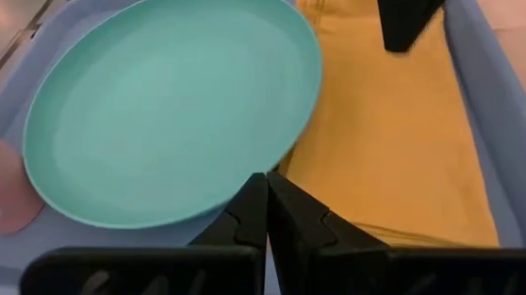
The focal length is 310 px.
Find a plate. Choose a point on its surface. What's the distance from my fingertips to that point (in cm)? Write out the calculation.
Where the fingertips would meet: at (263, 184), depth ≈ 10.9 cm
Plate: at (168, 93), depth ≈ 27.7 cm
Forward = object depth − fingertip depth = 27.7 − 10.9 = 16.8 cm
Right of the fingertips ≈ -7.0 cm
Down from the fingertips ≈ -5.3 cm
Distance = √(forward² + right² + down²) = √(16.8² + (-7.0)² + (-5.3)²) = 19.0 cm
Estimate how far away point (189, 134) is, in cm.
24.7
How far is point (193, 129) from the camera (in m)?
0.25
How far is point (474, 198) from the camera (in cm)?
17.0
